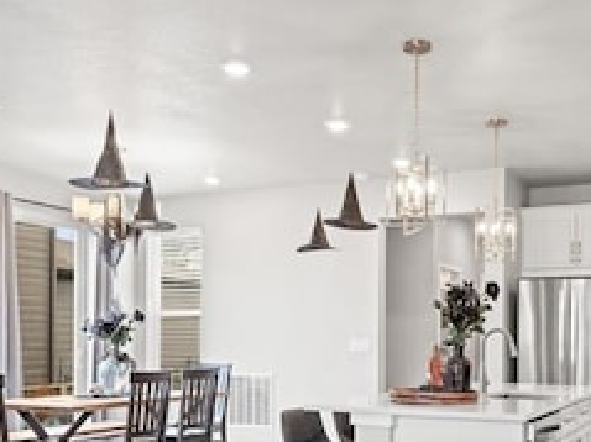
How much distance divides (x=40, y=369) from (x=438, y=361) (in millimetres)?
5218

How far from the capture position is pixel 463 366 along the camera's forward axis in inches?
148

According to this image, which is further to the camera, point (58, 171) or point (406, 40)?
point (58, 171)

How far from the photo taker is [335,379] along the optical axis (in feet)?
24.9

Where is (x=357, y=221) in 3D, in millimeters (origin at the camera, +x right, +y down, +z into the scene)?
(389, 15, 4651)

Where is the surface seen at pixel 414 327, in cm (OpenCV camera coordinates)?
(131, 117, 812)

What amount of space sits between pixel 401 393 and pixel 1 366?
4664mm

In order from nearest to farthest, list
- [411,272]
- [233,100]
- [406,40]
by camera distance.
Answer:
[406,40] < [233,100] < [411,272]

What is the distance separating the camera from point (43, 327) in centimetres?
792

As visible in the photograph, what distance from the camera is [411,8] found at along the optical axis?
12.2 ft

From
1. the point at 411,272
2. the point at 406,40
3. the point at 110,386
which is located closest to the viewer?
the point at 406,40

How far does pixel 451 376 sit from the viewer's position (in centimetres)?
377

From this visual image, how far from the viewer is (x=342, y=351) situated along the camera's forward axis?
24.9ft

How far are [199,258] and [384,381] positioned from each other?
253 centimetres

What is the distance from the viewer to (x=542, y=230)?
280 inches

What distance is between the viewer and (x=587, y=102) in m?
5.01

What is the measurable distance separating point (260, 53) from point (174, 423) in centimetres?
359

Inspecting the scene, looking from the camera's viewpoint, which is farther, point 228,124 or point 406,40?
point 228,124

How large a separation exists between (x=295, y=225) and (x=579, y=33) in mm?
4524

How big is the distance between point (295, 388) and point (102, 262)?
249cm

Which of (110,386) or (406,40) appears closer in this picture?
(406,40)

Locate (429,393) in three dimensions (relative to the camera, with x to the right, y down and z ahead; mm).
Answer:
(671, 868, 3665)

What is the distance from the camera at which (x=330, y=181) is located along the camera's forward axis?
784 centimetres
